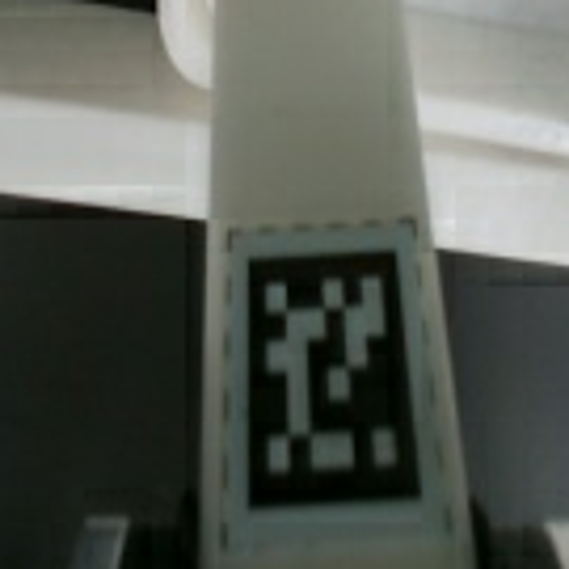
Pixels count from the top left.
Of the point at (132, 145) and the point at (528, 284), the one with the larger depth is the point at (528, 284).
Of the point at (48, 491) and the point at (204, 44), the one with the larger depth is the point at (48, 491).
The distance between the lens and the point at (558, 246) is 19.5 cm.
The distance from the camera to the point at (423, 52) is 19.0 cm.
